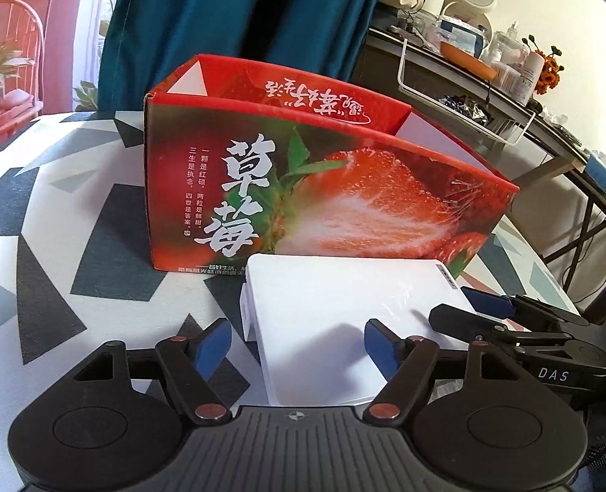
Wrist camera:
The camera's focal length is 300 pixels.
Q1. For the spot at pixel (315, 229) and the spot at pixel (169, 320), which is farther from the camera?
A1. the spot at pixel (315, 229)

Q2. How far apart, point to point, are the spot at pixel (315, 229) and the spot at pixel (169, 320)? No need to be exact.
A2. 12 cm

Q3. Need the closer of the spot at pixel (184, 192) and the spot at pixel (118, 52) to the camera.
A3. the spot at pixel (184, 192)

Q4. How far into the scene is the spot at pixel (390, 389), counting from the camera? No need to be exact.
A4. 7 cm

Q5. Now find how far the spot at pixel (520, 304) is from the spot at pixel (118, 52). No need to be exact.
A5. 63 cm

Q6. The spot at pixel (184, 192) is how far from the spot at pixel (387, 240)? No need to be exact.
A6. 15 cm

